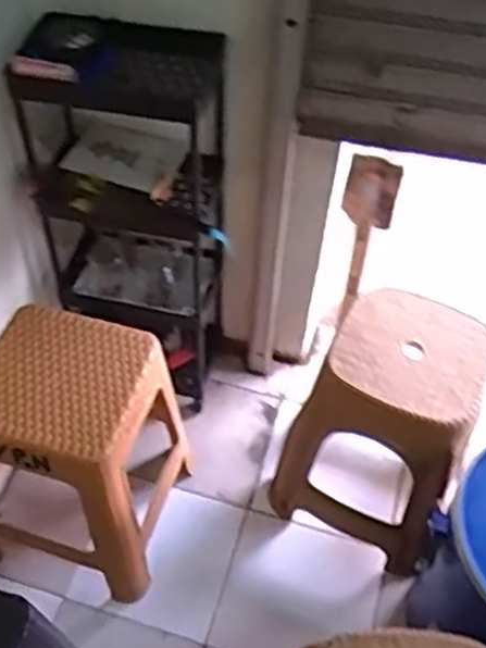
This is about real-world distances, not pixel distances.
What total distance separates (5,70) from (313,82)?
493 millimetres

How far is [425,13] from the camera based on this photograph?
1.15 m

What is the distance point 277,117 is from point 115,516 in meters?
0.74

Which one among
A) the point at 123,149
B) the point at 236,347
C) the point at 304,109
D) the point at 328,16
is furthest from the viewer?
the point at 236,347

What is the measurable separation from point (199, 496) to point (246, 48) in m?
0.91

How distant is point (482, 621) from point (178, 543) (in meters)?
0.64

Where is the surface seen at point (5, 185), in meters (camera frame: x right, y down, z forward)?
(-0.414, -0.242, 1.328)

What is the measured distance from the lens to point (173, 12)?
1468 mm

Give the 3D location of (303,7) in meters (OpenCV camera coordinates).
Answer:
(0.088, -0.465, 1.156)

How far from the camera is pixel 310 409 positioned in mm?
1448

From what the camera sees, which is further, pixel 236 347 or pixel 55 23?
pixel 236 347

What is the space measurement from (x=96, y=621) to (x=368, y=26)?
1.17 metres

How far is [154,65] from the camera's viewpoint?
1.27 m

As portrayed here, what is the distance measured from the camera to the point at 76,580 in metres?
1.47

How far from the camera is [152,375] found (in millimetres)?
1326

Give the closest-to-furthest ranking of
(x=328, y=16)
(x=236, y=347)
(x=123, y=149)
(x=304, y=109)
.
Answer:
(x=328, y=16) < (x=304, y=109) < (x=123, y=149) < (x=236, y=347)

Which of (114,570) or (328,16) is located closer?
(328,16)

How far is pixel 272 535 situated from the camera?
61.70 inches

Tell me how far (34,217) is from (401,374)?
731mm

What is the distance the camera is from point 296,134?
1.34 metres

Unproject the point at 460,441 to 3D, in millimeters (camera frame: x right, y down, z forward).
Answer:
(354, 194, 1275)

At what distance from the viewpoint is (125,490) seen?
130.2cm

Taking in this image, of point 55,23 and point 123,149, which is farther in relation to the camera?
point 123,149
